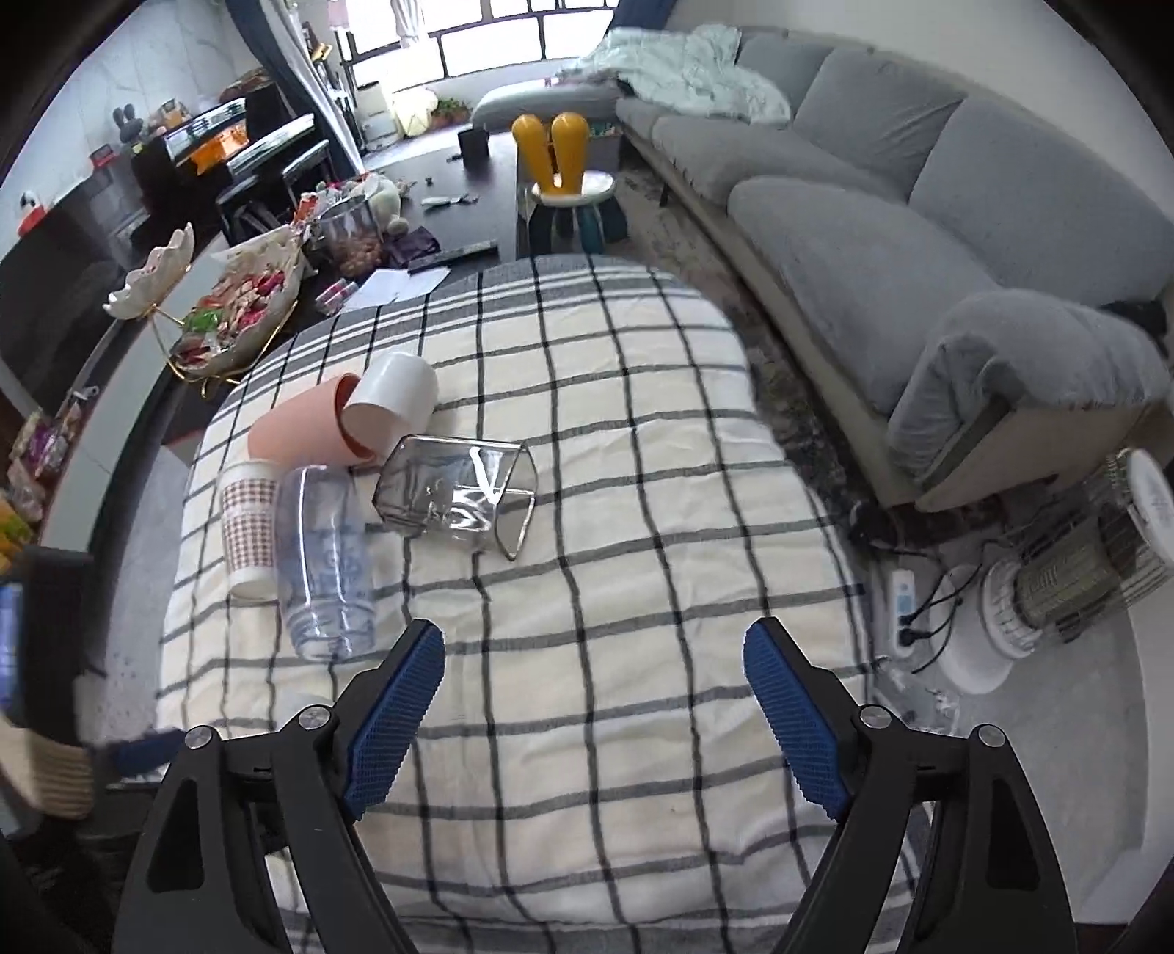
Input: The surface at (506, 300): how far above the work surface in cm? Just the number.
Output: 0.0
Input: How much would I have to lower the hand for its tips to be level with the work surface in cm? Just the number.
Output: 14.0
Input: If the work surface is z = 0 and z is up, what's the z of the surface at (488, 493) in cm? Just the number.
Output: 5.0
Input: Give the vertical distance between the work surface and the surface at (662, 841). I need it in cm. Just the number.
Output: 0.0
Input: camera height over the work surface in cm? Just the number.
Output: 27.0
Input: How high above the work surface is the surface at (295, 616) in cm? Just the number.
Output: 5.4
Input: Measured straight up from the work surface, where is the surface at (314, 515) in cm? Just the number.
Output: 5.7
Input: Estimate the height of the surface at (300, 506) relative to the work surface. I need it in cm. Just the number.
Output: 5.8
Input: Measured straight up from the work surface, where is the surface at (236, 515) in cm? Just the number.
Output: 5.9
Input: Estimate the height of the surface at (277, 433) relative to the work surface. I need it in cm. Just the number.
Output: 5.7
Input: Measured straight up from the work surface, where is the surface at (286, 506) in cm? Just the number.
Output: 5.8
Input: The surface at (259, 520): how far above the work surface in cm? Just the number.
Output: 4.9
